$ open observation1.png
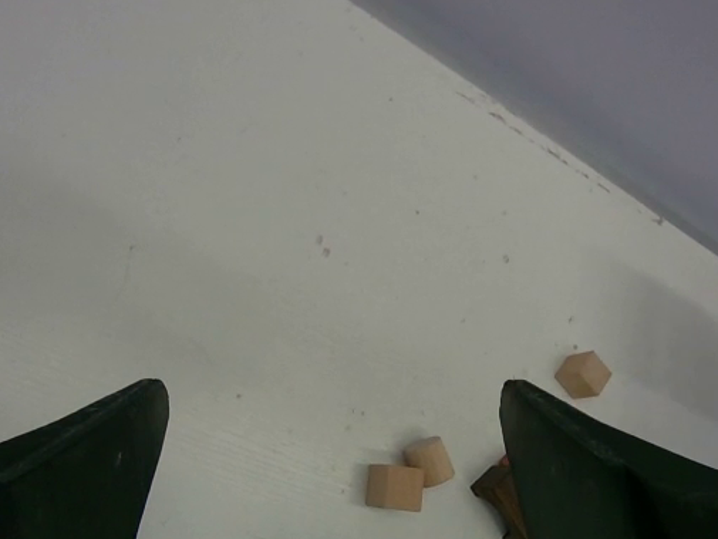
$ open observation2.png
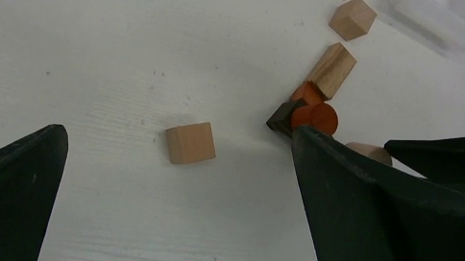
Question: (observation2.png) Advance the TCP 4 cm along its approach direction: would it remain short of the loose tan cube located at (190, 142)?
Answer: yes

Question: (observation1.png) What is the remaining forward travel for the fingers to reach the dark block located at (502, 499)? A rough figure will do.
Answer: Approximately 10 cm.

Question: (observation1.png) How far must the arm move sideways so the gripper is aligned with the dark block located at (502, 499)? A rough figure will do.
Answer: Close to 12 cm right.

